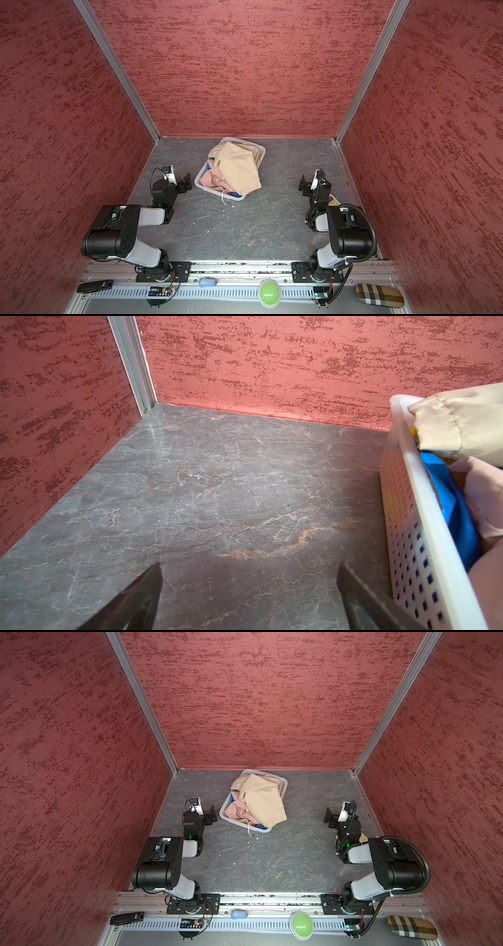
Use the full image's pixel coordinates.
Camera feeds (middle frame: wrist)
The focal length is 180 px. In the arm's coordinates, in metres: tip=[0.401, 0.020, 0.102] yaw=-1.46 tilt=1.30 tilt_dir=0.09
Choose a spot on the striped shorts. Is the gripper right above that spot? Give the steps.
Striped shorts: pixel (448, 503)
Spot straight below the gripper: (240, 615)
Offset right in the image: about 0.142 m
Offset up in the image: about 0.042 m
Image right, in the arm's axes = (cos(yaw), sin(yaw)) = (cos(-1.46), sin(-1.46)) = (0.111, -0.994)
Image up, in the arm's axes = (-sin(yaw), cos(yaw)) = (0.994, 0.111)
Move = offset right * image right + offset up * image up = 0.142 * (0.111, -0.994) + 0.042 * (0.994, 0.111) = (0.058, -0.136) m
Goal = tip + move = (0.401, 0.020) + (0.058, -0.136) = (0.459, -0.116) m
Length of the move = sqrt(0.058^2 + (-0.136)^2) = 0.148 m
Lined up (within 0.02 m)? 0.148 >= 0.02, so no
